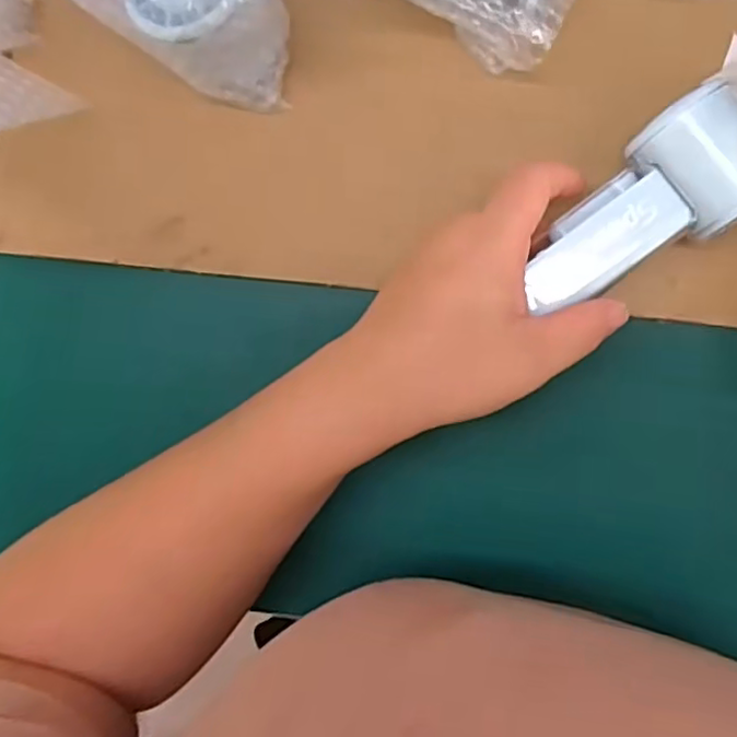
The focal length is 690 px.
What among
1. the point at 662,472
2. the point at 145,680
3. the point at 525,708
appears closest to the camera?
the point at 525,708

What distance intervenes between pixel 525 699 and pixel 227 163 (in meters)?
0.28

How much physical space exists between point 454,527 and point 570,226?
180mm

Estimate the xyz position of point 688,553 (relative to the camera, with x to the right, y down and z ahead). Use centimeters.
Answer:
(17.6, 10.0, 37.1)

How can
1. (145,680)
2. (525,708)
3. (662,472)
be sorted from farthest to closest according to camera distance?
(662,472), (145,680), (525,708)

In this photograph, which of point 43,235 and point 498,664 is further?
point 43,235

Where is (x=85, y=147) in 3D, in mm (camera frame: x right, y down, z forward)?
(-146, -119, 378)

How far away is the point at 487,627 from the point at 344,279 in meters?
0.18

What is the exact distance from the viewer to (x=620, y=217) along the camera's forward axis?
29.3 cm

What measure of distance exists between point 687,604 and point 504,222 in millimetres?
236

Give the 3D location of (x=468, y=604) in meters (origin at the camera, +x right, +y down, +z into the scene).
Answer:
(0.040, 0.086, 0.271)

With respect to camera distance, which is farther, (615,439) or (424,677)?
(615,439)

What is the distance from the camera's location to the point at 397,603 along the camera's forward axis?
27.6 cm

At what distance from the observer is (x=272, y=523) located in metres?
0.32

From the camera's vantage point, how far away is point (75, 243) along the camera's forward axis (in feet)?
1.26

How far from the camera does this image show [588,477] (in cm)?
39.0

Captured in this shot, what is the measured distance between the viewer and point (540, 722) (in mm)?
235

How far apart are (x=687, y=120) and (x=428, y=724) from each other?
0.25 meters

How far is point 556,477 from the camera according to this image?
0.39 meters

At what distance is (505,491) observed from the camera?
15.50 inches

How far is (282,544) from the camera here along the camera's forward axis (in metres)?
0.34

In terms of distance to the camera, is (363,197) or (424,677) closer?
(424,677)

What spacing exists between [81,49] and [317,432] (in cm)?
25.2
